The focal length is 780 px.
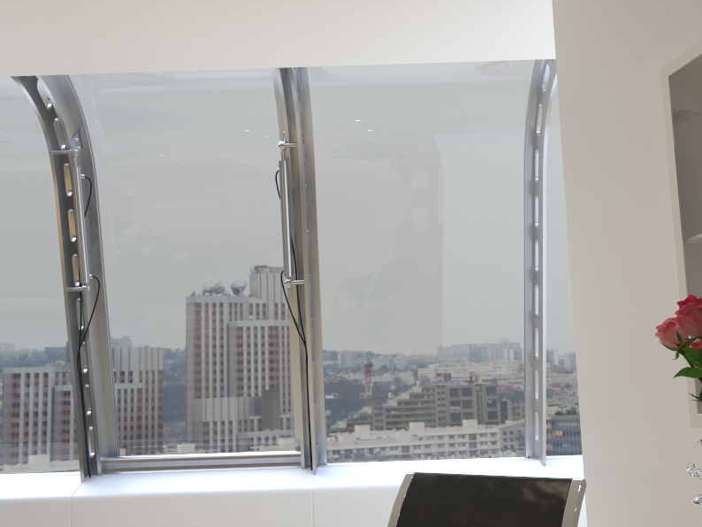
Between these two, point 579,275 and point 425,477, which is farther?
point 579,275

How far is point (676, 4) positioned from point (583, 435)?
1454mm

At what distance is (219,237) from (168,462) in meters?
1.57

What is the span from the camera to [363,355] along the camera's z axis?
5.41m

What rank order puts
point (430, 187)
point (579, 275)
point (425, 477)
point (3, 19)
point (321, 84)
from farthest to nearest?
point (430, 187) → point (321, 84) → point (3, 19) → point (579, 275) → point (425, 477)

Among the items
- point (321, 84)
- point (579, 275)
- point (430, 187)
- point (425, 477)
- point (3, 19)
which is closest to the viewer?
point (425, 477)

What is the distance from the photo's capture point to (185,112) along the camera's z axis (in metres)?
5.10

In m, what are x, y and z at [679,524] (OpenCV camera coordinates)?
(0.94, 0.75, 2.20)

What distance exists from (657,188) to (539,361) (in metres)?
2.99

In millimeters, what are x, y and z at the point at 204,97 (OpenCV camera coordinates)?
(-924, -1047, 5021)

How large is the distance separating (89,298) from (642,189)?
12.8 feet

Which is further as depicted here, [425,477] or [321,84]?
[321,84]

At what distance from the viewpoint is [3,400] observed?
5506mm

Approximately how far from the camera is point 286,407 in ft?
18.0

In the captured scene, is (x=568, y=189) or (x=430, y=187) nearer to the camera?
(x=568, y=189)

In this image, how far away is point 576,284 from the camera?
9.27ft

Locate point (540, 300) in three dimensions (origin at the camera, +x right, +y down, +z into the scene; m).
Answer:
(1.24, 0.24, 5.10)

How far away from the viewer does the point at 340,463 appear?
5.52 m

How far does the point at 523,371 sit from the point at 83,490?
120 inches

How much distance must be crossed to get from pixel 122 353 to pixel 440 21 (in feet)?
10.5

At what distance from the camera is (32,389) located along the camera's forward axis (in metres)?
5.49

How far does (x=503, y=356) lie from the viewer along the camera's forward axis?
5.39 metres

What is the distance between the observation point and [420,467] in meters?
5.23
